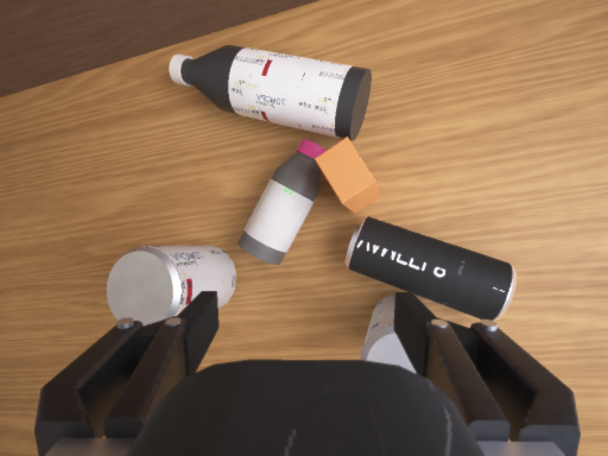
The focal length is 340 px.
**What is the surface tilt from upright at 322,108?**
55°

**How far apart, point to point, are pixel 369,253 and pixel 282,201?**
9.4 cm

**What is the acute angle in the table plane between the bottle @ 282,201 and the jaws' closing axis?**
61°

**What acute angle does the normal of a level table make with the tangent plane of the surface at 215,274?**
0°

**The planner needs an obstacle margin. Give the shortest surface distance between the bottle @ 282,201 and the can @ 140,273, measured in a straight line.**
2.8 cm

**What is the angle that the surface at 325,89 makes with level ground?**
6°

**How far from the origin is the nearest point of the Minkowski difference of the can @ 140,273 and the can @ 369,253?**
12.5 cm

